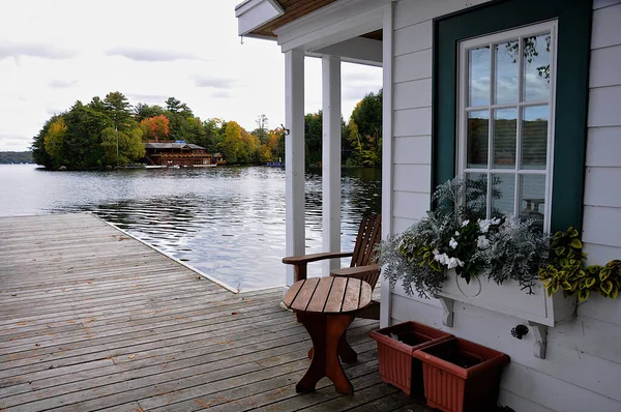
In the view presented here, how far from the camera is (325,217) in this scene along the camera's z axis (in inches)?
171

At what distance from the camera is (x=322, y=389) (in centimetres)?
257

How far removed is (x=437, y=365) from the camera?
2248 millimetres

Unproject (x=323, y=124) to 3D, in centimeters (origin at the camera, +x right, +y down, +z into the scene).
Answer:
(11, -71, 427)

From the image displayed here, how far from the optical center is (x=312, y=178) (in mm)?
35156

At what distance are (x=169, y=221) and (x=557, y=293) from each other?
14.6 metres

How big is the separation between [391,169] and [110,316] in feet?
8.24

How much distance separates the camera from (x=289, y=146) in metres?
4.14

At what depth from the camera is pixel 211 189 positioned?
29656 millimetres

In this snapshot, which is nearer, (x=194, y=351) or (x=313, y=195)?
(x=194, y=351)

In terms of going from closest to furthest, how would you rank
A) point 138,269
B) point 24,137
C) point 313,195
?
point 138,269 → point 313,195 → point 24,137

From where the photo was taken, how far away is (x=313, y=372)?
254 cm

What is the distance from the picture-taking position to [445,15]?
2465 mm

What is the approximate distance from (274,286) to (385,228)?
6.73 feet

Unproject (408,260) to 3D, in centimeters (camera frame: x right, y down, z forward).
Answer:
(49, 27, 246)

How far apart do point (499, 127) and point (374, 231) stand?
5.43 ft

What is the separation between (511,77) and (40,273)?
5.05 m

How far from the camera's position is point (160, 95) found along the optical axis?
77.7 meters

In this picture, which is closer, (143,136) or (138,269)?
(138,269)

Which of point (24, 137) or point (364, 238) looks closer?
point (364, 238)

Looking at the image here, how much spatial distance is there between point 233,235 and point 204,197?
1362cm

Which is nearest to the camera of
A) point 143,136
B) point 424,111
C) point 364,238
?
point 424,111

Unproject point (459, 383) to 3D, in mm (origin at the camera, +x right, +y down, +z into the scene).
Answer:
(662, 791, 2166)
